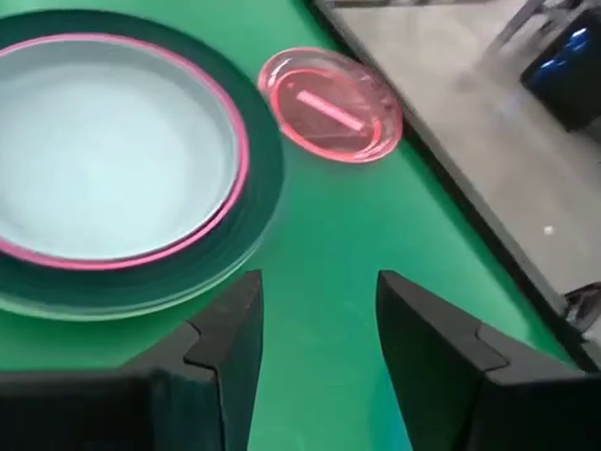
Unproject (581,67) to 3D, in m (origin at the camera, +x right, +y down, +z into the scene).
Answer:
(1.567, -0.885, 2.335)

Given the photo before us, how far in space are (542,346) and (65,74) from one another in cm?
44.7

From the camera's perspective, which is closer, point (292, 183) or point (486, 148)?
point (292, 183)

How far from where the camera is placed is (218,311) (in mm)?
78

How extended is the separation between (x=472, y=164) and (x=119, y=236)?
195.4 cm

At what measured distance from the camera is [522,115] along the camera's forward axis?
7.752 feet

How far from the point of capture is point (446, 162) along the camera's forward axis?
0.435m

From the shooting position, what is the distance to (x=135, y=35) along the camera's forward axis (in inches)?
12.56

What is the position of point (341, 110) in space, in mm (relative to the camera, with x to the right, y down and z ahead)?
(42, -120, 429)

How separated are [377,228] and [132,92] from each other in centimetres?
23.2

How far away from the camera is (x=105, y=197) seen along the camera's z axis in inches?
10.36

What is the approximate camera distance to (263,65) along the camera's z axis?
0.427 metres

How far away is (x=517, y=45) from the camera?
282.7cm

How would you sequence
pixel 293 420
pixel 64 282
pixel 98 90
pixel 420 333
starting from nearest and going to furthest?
pixel 420 333 < pixel 64 282 < pixel 293 420 < pixel 98 90

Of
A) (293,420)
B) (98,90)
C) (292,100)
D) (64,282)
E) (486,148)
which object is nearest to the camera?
(64,282)

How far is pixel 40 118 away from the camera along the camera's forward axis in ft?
0.884

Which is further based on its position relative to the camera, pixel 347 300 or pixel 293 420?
pixel 347 300

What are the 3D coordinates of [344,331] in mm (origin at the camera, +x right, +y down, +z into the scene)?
(33, 78, 304)

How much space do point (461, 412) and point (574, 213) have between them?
2.358 meters

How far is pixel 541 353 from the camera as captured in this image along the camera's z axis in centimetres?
6.5

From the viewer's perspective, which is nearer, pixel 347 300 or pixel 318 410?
pixel 318 410

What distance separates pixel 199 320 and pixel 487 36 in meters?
3.210

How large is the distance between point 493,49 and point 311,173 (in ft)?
9.280
